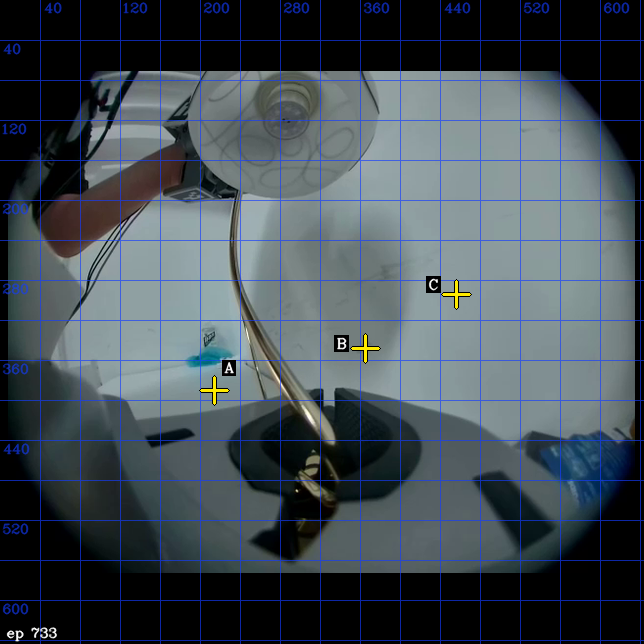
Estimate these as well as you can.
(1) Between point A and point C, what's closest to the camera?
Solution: point C
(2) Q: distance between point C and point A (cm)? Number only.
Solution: 45.3
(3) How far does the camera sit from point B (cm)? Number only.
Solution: 17.7
